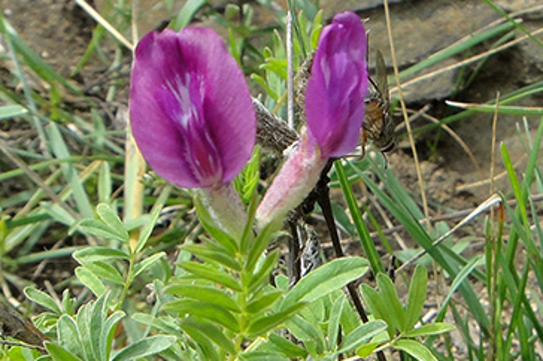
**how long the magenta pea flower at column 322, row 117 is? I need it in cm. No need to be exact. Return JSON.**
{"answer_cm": 4}

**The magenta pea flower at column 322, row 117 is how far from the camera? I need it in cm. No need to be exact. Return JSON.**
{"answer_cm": 22}

